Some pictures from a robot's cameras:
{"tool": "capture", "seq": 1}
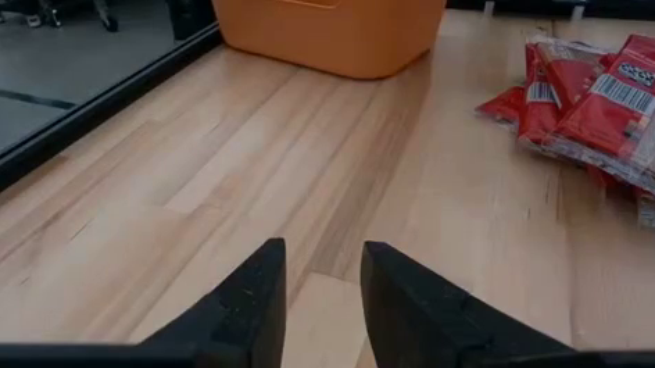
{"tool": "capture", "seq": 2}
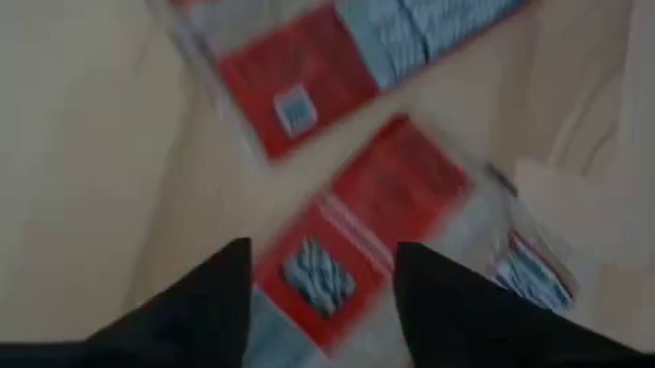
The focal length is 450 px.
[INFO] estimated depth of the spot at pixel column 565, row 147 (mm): 209
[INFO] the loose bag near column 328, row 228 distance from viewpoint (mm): 166
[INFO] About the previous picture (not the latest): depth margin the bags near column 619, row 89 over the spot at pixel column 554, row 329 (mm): 91
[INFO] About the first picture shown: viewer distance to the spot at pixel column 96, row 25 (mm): 3564
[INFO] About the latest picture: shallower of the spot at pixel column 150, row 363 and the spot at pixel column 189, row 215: spot at pixel column 150, row 363
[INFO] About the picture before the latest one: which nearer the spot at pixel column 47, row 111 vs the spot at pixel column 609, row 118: spot at pixel column 609, row 118
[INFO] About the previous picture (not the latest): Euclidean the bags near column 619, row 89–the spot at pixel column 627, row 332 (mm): 174
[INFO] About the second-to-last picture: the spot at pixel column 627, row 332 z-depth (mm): 233
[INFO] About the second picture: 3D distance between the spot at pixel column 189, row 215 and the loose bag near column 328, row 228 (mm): 51
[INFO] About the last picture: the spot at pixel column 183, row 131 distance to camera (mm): 165
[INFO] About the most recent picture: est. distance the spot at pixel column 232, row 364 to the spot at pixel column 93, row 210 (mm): 100
